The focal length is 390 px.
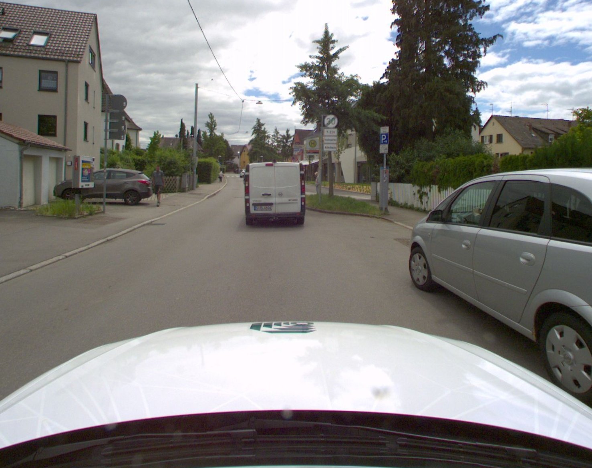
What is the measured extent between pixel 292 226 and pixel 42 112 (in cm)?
2030

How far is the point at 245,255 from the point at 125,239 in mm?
3906

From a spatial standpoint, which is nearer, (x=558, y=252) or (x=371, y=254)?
(x=558, y=252)

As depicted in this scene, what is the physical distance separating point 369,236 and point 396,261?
266cm

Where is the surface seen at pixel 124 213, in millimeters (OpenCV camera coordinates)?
(-6538, -777, 14525)

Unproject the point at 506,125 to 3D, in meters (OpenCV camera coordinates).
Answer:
(30.06, -15.42, 55.52)

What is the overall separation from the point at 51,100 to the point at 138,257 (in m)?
21.5

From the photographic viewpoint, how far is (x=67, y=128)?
911 inches

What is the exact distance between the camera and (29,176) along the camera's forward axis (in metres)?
15.1

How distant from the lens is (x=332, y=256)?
7.50m

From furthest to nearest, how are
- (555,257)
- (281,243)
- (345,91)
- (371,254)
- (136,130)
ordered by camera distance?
(136,130)
(345,91)
(281,243)
(371,254)
(555,257)

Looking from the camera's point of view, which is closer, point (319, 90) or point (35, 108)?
point (319, 90)

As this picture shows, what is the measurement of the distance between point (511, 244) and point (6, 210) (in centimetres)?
1494

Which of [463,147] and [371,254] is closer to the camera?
[371,254]

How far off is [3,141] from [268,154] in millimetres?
66590

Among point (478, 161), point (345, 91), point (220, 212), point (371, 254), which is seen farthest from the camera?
point (345, 91)

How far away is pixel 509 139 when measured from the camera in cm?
5526

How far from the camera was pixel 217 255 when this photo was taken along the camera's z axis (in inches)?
299

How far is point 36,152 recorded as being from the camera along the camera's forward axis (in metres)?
14.8

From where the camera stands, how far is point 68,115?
23.0 metres

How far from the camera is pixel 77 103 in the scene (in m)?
23.2

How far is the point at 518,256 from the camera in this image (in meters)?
3.33

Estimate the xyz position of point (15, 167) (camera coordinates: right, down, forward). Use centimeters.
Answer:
(-991, -227, 1300)
